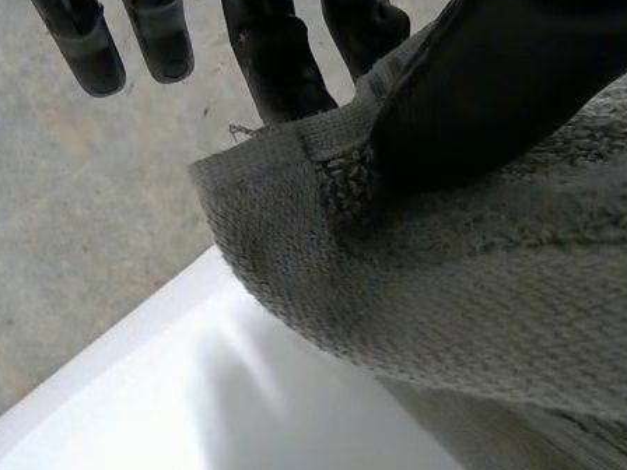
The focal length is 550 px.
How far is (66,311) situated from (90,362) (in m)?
0.064

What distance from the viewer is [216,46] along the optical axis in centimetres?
49.5

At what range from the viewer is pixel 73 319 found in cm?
47.9

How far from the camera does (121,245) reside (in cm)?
48.6

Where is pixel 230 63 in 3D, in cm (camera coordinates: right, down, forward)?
(-7.5, -15.6, 50.1)

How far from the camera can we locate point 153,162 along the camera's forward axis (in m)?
0.488

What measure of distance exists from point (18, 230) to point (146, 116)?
5.55 inches

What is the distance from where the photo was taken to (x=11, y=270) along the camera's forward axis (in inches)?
18.07

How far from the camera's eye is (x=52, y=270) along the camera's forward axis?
0.469 metres

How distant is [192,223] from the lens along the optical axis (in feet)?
1.654

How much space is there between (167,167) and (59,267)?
0.125 m

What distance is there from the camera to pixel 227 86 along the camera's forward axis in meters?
0.502

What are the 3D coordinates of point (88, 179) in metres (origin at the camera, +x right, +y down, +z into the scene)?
(-0.191, -0.047, 0.472)

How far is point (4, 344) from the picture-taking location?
463mm

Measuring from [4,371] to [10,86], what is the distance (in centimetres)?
23.6

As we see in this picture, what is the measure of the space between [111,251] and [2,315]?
3.94 inches

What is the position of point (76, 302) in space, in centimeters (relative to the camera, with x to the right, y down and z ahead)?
(-20.4, 5.9, 47.8)

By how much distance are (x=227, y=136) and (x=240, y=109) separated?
0.027 m
